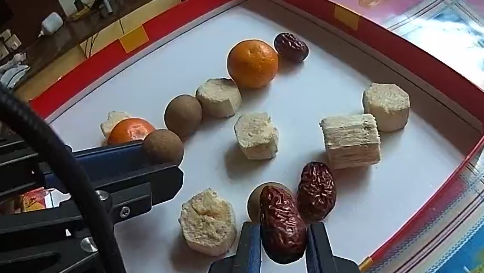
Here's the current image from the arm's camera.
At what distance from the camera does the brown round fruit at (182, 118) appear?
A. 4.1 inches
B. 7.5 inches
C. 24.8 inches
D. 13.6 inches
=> B.
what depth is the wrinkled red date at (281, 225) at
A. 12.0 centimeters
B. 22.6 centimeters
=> A.
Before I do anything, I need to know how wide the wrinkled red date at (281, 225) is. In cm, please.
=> 1.7 centimeters
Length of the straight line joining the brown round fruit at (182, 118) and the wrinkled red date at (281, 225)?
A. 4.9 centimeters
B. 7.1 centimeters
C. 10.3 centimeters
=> C.
